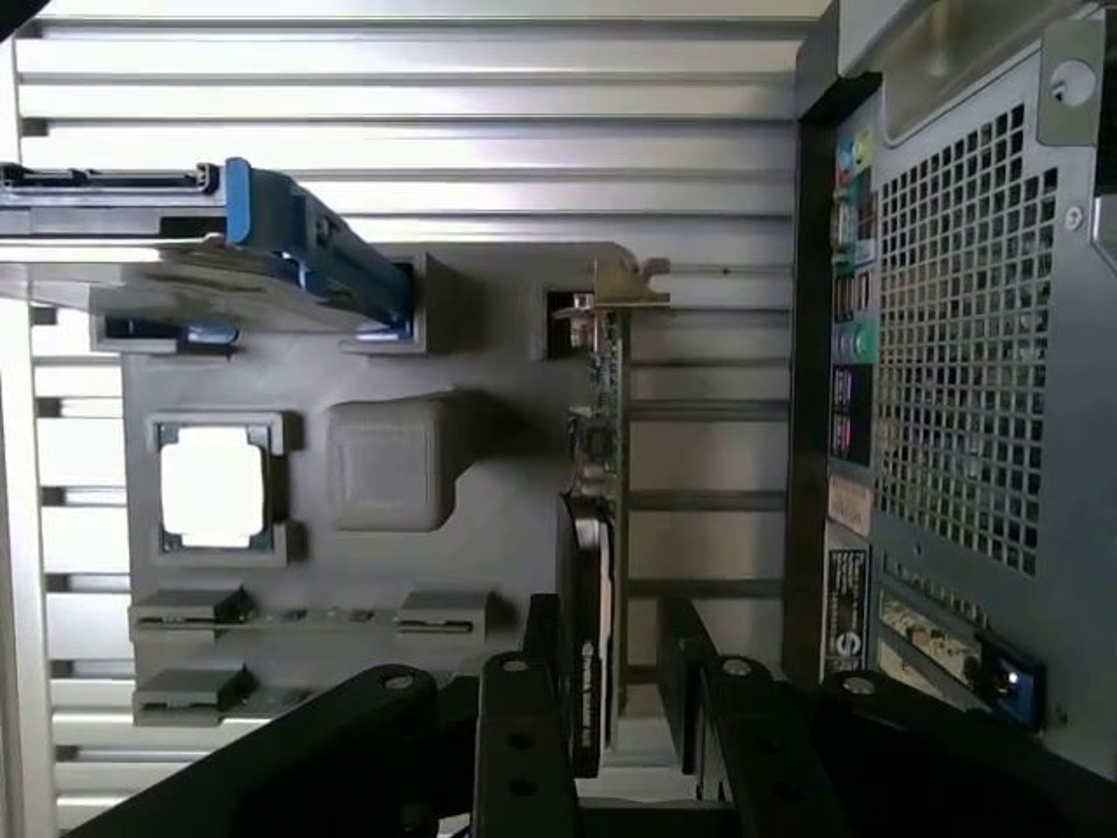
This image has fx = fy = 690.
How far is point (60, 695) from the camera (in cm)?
31.1
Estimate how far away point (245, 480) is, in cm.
28.2
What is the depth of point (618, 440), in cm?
21.3
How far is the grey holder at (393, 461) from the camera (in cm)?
15.8
